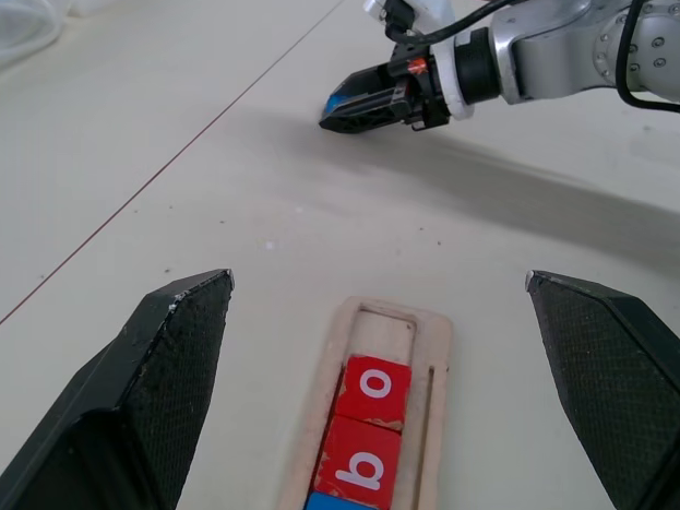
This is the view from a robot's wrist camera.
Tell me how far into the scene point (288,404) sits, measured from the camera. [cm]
Close to 20.4 cm.

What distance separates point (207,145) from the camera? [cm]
31.0 cm or so.

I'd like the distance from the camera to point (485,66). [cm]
It's about 26.1 cm away.

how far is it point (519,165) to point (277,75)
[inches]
~8.3 in

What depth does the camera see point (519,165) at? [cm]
I'd say 32.8 cm.

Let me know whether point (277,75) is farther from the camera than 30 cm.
yes

